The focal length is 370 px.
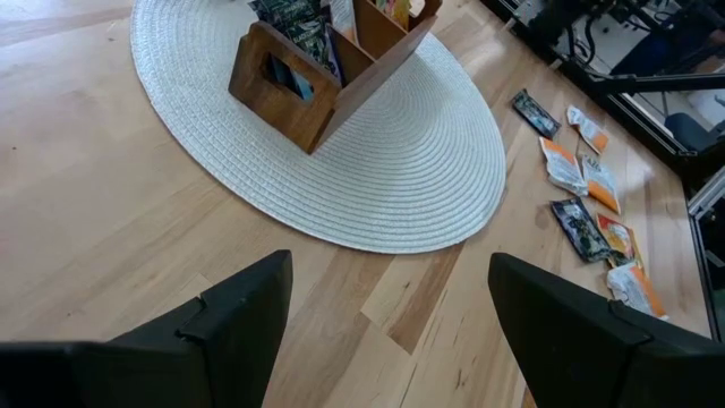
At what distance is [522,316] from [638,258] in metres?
0.450

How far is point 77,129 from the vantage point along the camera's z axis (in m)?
0.213

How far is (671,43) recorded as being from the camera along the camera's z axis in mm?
602

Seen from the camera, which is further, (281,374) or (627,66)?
(627,66)

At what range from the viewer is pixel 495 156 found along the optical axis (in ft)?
1.325

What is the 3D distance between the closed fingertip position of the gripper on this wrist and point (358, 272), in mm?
144

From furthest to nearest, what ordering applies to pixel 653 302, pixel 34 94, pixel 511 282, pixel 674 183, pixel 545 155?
pixel 674 183, pixel 545 155, pixel 653 302, pixel 34 94, pixel 511 282

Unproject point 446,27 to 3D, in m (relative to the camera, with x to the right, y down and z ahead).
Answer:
(0.119, -0.263, 0.532)

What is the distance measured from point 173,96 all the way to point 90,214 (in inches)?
4.00

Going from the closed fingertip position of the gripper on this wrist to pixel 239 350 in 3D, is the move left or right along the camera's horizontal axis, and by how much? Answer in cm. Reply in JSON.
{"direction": "left", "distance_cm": 3.4}

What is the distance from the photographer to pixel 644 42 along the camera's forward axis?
24.28 inches

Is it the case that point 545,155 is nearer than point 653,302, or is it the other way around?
point 653,302

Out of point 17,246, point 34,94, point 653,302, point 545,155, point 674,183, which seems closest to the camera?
point 17,246

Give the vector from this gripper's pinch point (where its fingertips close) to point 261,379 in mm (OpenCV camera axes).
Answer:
(-34, 20, -26)

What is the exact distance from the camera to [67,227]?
0.611 ft

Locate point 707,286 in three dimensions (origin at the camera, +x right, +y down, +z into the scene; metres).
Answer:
(0.461, 0.106, 0.489)

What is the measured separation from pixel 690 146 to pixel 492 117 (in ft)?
1.627

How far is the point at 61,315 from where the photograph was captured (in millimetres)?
167

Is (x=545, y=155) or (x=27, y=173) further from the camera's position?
(x=545, y=155)

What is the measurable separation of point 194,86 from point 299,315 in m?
0.182

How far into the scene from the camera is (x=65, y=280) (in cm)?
17.5

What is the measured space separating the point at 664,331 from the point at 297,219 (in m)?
0.212

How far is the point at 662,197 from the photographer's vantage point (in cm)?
58.1

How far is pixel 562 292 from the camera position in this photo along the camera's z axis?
0.256 feet

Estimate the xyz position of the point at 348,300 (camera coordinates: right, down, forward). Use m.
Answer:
(-0.011, 0.060, 0.237)

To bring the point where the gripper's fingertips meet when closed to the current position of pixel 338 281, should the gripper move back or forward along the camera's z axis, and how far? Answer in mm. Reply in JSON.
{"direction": "forward", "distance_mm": 131}

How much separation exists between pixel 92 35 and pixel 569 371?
1.076 feet
